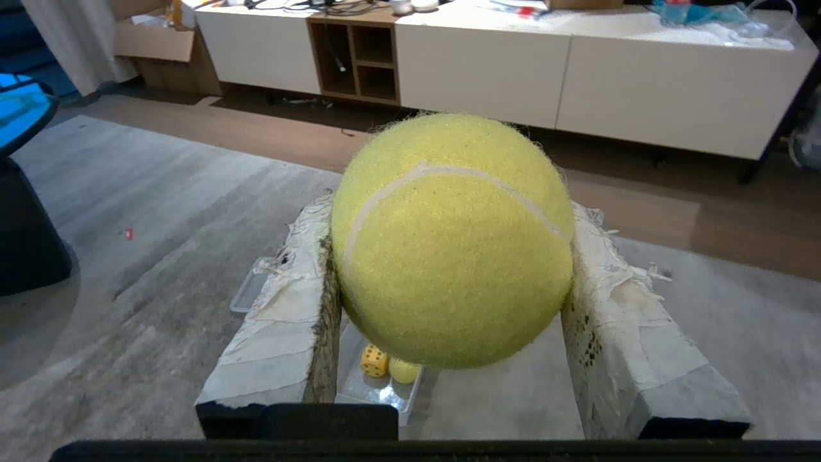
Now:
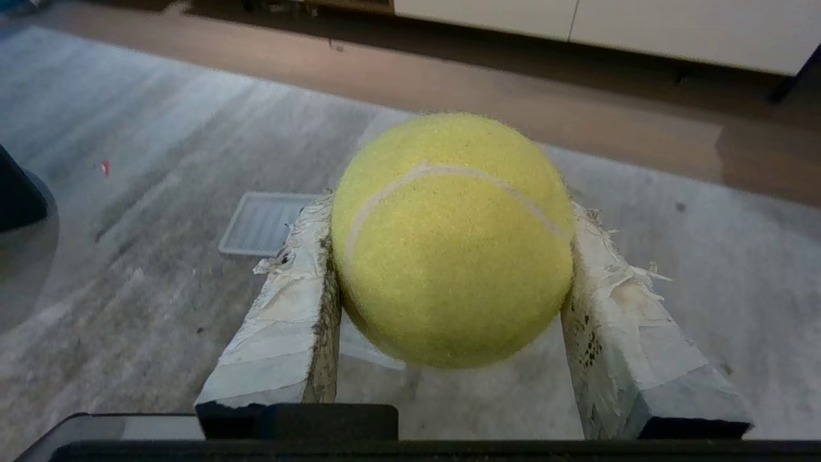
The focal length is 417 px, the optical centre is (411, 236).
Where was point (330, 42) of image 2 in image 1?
[342, 129]
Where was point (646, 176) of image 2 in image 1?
[632, 246]
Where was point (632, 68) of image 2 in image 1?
[613, 154]
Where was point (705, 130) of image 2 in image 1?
[685, 207]
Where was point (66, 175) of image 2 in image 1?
[92, 240]
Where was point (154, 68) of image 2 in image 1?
[183, 149]
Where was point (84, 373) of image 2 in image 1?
[85, 427]
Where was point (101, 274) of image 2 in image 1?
[114, 331]
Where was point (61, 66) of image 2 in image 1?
[100, 147]
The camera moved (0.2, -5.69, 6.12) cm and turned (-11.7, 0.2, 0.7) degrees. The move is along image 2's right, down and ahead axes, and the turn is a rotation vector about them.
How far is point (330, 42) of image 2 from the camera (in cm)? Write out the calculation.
Same point in image 1: (342, 129)
Lens distortion: small
Without the rotation = (342, 129) rotated by (11.7, -0.2, -0.7) degrees = (333, 33)
Disparity in y = 33 − 42 = -9 px, too small to triangulate
Depth ≈ 152.0 cm
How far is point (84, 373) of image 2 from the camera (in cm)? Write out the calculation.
Same point in image 1: (85, 427)
Lens distortion: small
Without the rotation = (85, 427) rotated by (11.7, -0.2, -0.7) degrees = (107, 336)
Disparity in y = 336 − 373 = -37 px
Pixels from centre = 336 − 236 = 100 px
Depth = (focal length × move down − pixels from centre × move ahead) / disparity = (417 × (-5.69) − 100 × 6.12) / (-37) = (-2372.73 − 612) / (-37) = -2984.73 / (-37) = 80.7 cm
